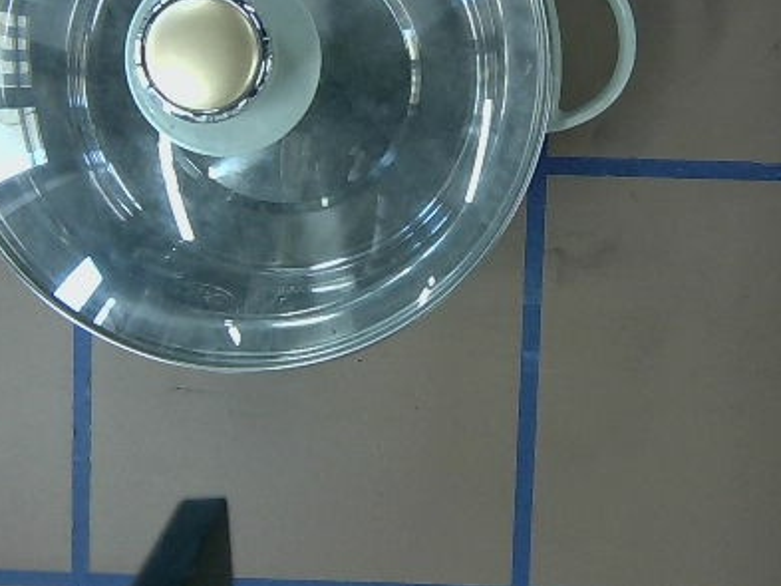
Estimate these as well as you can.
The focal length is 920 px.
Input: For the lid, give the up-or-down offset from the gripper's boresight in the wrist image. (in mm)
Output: Up by 85mm
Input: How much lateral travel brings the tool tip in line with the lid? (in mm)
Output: Left by 75mm
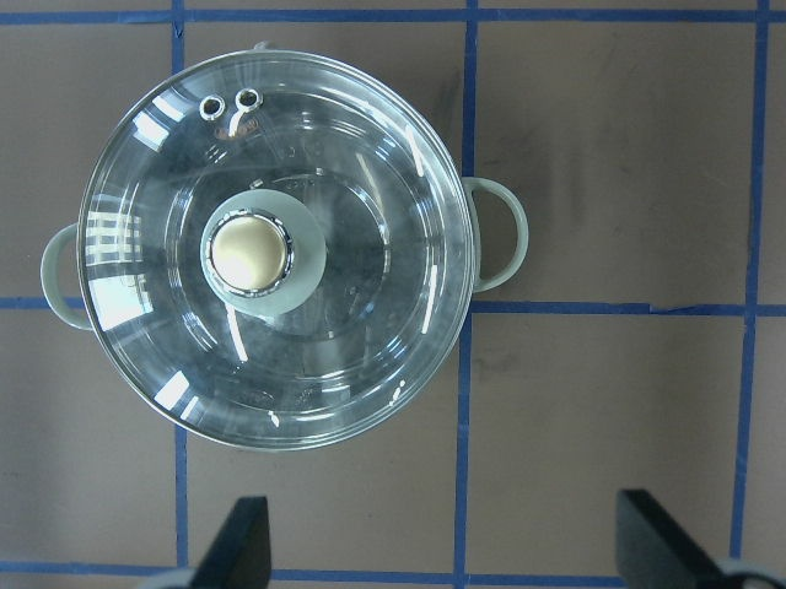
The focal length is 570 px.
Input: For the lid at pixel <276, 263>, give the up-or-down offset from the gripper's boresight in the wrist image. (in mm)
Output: Up by 63mm
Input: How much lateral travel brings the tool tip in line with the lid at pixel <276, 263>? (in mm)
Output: Left by 72mm
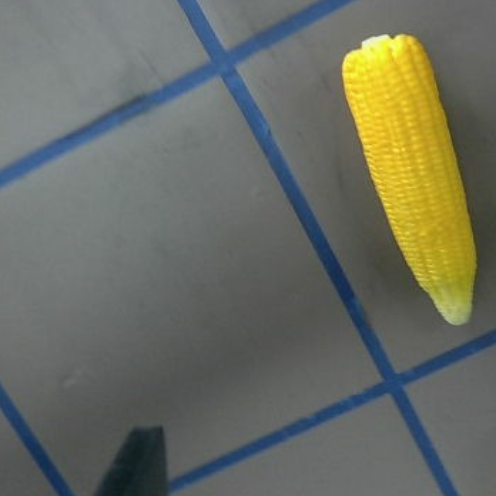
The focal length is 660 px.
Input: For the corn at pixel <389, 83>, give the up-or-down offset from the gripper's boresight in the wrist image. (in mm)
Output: Up by 101mm
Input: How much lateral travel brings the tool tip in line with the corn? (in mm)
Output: Right by 30mm
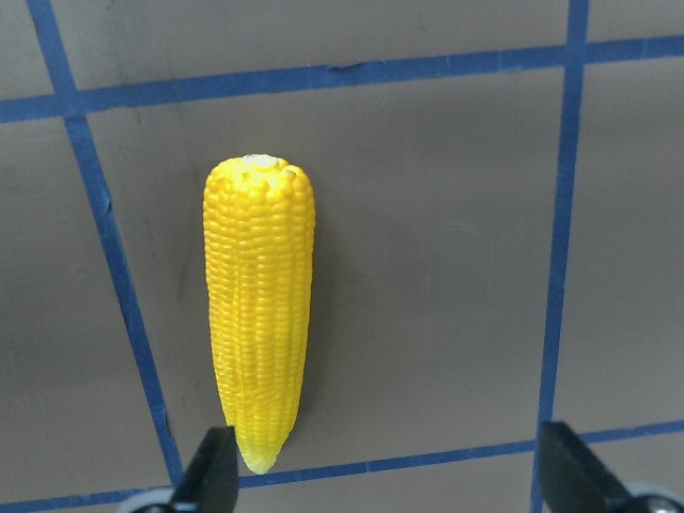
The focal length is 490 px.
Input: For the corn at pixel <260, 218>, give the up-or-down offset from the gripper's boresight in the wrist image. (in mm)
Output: Up by 69mm
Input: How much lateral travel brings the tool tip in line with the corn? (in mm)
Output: Left by 48mm
